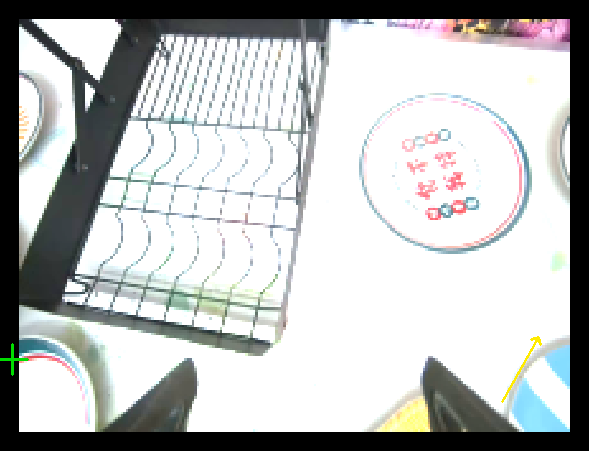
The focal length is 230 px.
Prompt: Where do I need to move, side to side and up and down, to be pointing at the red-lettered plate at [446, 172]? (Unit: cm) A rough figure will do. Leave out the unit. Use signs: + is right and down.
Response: [18, -2]

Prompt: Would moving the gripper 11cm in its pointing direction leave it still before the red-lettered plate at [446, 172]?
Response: yes

